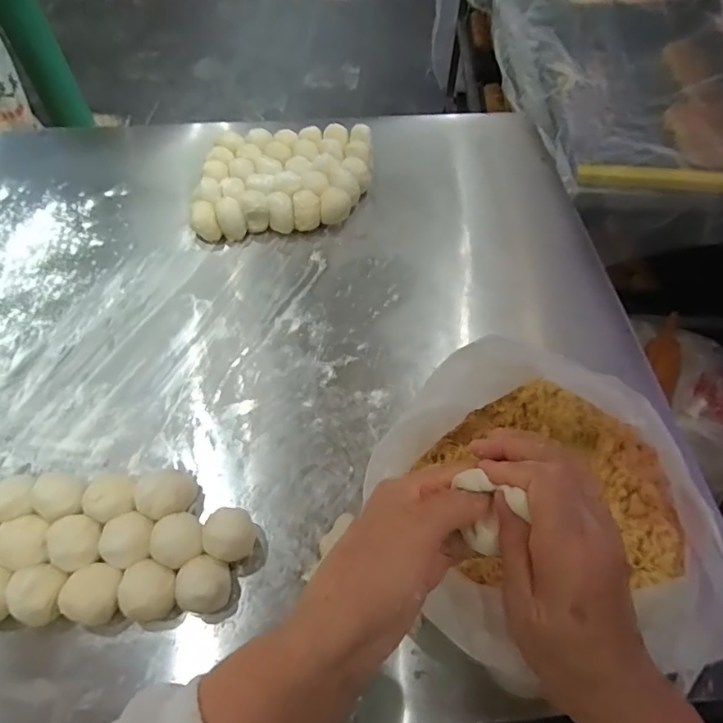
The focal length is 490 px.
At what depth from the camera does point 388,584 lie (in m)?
0.245

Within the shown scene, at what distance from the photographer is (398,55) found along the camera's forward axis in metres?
2.341

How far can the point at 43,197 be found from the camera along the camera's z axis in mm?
687

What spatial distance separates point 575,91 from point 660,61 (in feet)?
0.743

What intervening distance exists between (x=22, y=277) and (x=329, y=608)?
0.586m

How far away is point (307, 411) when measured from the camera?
0.512 meters

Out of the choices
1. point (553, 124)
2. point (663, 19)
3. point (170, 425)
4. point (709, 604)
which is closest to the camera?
point (709, 604)

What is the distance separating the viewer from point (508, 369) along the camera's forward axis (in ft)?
1.233

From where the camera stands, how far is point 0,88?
4.995 ft

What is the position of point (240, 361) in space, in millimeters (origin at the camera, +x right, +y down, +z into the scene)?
(-134, 0, 547)

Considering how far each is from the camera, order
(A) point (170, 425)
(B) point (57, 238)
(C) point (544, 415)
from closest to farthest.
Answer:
(C) point (544, 415) → (A) point (170, 425) → (B) point (57, 238)

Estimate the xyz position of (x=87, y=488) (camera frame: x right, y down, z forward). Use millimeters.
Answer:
(-236, 109, 425)

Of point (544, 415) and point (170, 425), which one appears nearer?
point (544, 415)

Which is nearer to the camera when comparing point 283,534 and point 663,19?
point 283,534

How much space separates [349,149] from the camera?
0.689 m

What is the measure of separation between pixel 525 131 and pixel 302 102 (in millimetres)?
1781

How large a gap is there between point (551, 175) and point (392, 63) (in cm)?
195.9

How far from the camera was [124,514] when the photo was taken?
0.420 meters

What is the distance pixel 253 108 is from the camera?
222.1 centimetres

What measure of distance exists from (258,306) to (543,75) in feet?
2.333

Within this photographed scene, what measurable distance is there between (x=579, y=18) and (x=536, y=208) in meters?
0.553

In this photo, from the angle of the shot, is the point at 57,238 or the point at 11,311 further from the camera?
the point at 57,238

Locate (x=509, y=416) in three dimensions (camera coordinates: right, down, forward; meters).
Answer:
(0.130, 0.048, 0.435)
